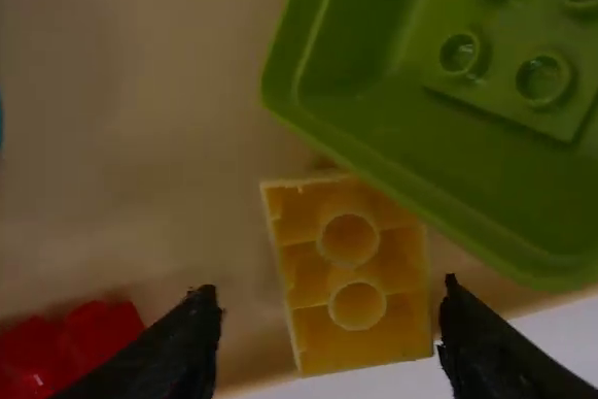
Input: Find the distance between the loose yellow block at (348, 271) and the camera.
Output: about 3.5 in
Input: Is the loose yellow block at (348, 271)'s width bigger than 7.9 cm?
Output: no
